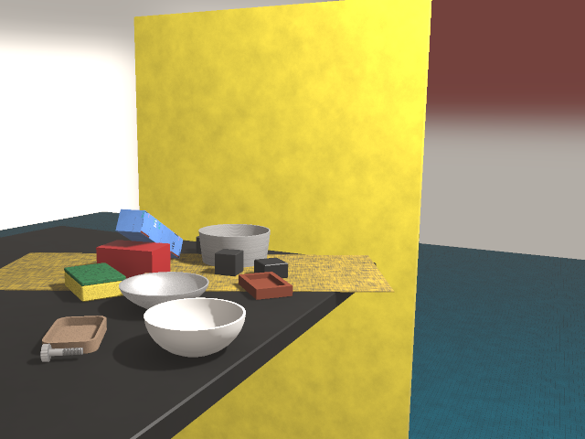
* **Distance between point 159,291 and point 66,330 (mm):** 167 mm
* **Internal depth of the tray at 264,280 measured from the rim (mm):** 8 mm
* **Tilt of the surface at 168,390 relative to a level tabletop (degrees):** 0°
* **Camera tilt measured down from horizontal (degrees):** 9°
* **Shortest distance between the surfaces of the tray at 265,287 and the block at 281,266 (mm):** 7 mm
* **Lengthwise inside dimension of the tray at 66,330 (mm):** 82 mm
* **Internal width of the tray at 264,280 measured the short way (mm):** 42 mm
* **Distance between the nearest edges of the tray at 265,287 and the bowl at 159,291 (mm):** 72 mm
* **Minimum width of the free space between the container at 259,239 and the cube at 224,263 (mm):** 9 mm
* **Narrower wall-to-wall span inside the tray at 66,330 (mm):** 54 mm
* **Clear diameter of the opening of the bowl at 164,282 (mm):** 120 mm
